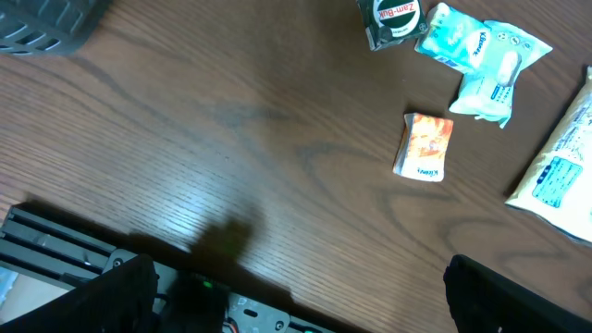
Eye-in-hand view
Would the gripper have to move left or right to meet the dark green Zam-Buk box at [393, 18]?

In the photo, the dark green Zam-Buk box is found to the right of the gripper.

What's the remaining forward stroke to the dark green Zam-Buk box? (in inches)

Moving straight along its axis, the tool tip reaches the level of the dark green Zam-Buk box after 12 inches.

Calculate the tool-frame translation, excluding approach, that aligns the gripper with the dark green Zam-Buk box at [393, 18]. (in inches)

The alignment correction needed for the dark green Zam-Buk box at [393, 18] in the tool frame is 4 inches right and 3 inches up.

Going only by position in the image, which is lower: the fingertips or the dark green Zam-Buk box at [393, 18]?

The fingertips are lower in the image.

